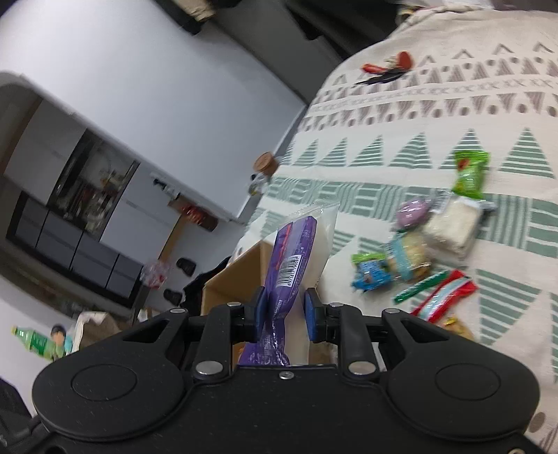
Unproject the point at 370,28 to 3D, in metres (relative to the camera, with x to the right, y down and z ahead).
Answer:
(0.215, -0.513, 0.495)

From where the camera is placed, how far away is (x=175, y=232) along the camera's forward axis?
2.488 meters

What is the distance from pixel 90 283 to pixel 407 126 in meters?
3.359

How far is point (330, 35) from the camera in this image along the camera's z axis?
24.43 inches

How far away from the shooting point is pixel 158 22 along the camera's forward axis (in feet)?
3.287

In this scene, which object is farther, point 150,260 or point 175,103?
point 150,260

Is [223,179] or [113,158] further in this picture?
[113,158]

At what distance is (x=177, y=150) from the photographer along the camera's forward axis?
50.56 inches

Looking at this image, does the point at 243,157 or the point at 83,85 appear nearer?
the point at 83,85

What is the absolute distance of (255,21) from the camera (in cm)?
110.3

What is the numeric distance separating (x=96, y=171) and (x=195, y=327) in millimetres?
3134

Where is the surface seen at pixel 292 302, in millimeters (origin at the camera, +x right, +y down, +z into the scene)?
(3, 36, 126)

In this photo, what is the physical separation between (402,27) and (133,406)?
710 millimetres

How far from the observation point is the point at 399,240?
268mm

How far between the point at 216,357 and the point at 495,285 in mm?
239

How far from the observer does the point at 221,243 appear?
1.716 meters

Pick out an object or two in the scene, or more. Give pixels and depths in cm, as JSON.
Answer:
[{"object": "blue-and-green wrapper", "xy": [370, 272], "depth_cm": 26.9}, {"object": "red-striped sachet", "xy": [445, 297], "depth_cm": 19.9}, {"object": "small green pouch", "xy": [471, 173], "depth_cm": 21.5}, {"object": "lilac round packet", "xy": [415, 211], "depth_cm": 25.3}, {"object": "thin green stick", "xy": [420, 286], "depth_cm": 23.6}, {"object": "bed", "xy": [453, 105], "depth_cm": 29.6}]

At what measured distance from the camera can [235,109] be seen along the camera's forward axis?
141.9 cm
